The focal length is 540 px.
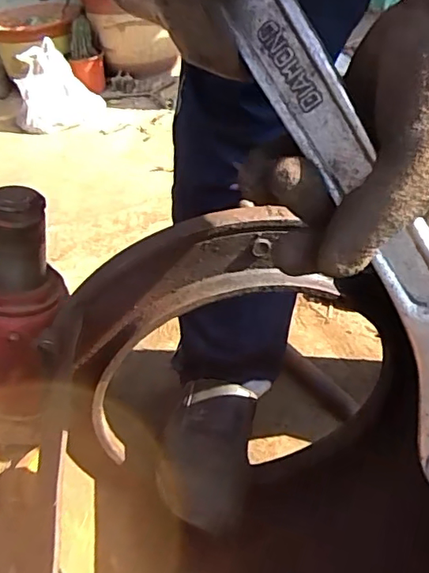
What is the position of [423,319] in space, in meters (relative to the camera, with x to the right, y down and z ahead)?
(0.105, 0.017, 0.274)

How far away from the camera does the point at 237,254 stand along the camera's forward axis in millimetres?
428

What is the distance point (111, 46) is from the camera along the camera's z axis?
5.362 feet

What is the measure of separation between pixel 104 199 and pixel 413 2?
1.006 meters

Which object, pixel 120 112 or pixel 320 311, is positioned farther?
pixel 120 112

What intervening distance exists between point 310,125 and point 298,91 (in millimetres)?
18

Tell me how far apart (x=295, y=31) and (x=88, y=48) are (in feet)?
4.983

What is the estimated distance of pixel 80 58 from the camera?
157.8 cm

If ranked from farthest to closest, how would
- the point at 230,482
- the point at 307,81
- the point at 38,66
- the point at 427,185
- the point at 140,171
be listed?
the point at 38,66
the point at 140,171
the point at 230,482
the point at 307,81
the point at 427,185

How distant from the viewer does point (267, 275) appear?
1.435ft

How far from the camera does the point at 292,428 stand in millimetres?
750

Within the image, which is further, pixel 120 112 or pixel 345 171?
pixel 120 112

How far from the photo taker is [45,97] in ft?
4.928

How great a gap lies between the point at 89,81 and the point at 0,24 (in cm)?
35.6

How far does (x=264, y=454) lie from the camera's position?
2.374ft

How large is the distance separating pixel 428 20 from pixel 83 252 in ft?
2.938

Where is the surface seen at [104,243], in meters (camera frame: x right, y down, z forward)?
(-0.217, -0.085, 1.063)

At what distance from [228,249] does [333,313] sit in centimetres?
52.9

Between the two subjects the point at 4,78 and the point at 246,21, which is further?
the point at 4,78

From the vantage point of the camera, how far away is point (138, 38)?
165.2 cm

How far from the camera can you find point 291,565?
58.3 cm

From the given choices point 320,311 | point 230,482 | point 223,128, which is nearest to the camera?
point 223,128

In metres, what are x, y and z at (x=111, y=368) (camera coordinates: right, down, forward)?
(-0.088, 0.070, 0.462)
